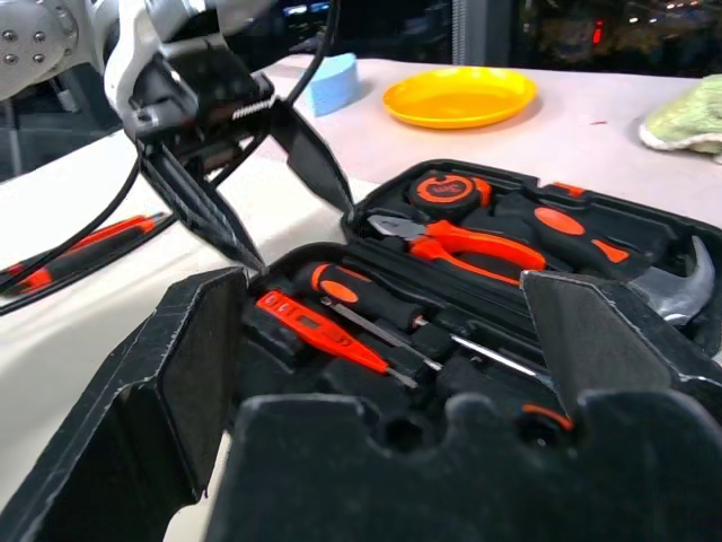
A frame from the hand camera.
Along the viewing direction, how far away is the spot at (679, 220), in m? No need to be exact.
Around 0.27 m.
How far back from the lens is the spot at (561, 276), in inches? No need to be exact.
Around 3 in.
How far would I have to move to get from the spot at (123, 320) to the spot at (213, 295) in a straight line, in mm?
Around 279 mm.
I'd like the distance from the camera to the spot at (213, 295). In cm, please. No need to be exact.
Around 8 cm.
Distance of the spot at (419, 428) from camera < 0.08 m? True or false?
True.
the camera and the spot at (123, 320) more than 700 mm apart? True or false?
False.
